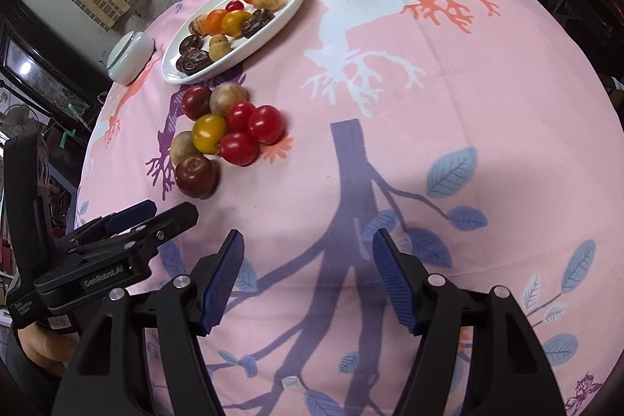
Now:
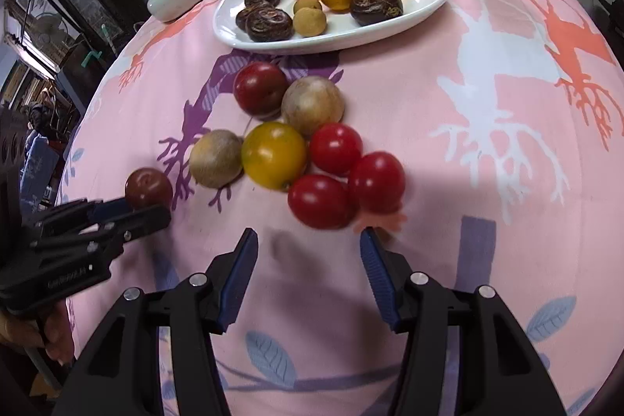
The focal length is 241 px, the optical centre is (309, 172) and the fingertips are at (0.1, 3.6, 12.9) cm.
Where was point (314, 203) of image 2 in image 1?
[234, 148]
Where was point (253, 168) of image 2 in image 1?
[199, 143]
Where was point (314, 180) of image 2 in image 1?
[231, 135]
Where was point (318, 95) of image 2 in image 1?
[225, 91]
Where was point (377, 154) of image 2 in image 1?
[261, 107]
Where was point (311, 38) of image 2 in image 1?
[220, 60]
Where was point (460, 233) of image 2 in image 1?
[332, 135]
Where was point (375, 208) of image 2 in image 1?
[270, 140]
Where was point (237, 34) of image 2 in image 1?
[179, 75]
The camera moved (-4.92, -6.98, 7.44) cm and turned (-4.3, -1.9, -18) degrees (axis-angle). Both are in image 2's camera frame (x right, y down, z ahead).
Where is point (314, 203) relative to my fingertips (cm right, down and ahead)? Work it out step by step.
Match in image 1: (234, 148)
Lens distortion: small
Without the rotation = (234, 148) rotated by (4.3, 1.9, 18) degrees = (256, 109)
Disparity in y = 109 - 203 = -94 px
Pixels from centre = 109 - 172 = -63 px
Depth = (focal length * move down - pixels from centre * move ahead) / disparity = (241 * (-6.98) - (-63) * 7.44) / (-94) = (-1682.18 - (-468.72)) / (-94) = -1213.46 / (-94) = 12.9 cm
Right of the camera = (x - centre x) * depth / focal length = (314 - 309) * 12.9 / 241 = 0.3 cm
Down from the camera = (y - centre y) * depth / focal length = (203 - 172) * 12.9 / 241 = 1.7 cm
From the fingertips = (right, down, depth) - fingertips = (0.3, 1.7, 12.9) - (0.1, 3.6, 12.9) = (0.2, -1.9, 0.0) cm
If I closed now, would that point be between the fingertips? no
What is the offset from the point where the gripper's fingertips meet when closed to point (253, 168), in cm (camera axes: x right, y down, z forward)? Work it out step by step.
Match in image 1: (199, 143)
Lens distortion: too large to triangulate
Estimated depth: about 13.2 cm
Right of the camera = (x - centre x) * depth / focal length = (253 - 309) * 13.2 / 241 = -3.1 cm
Down from the camera = (y - centre y) * depth / focal length = (168 - 172) * 13.2 / 241 = -0.2 cm
From the fingertips = (right, down, depth) - fingertips = (-3.1, -0.2, 13.2) - (0.1, 3.6, 12.9) = (-3.2, -3.8, 0.3) cm
If I closed now, would that point be between the fingertips? no
